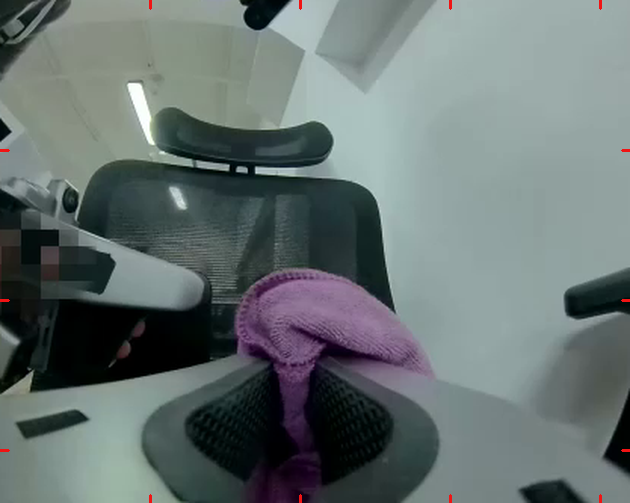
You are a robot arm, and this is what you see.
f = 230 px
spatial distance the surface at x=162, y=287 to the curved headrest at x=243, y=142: 15.0 in
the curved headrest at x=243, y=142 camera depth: 15.8 in
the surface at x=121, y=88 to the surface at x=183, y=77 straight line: 36.9 in
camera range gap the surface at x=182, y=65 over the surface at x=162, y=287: 70.5 in
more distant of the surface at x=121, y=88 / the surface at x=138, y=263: the surface at x=121, y=88
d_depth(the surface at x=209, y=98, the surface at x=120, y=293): 92.5 in
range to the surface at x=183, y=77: 80.9 in
